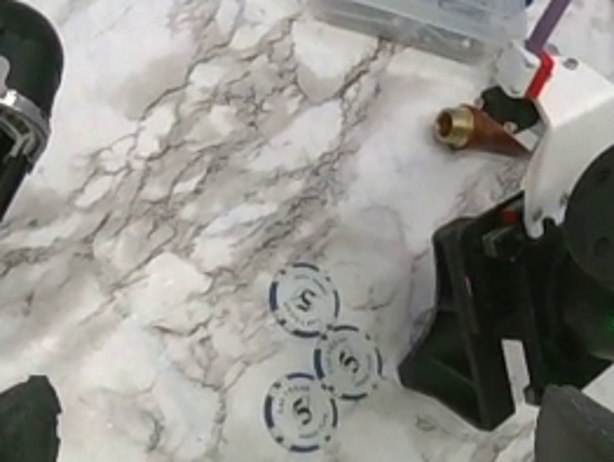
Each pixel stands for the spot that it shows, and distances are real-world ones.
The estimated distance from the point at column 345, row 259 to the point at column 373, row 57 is 13.5 centimeters.
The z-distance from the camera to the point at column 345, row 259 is 50.5 centimeters.
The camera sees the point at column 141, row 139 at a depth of 47.0 centimeters.
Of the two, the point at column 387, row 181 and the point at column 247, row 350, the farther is the point at column 387, row 181.
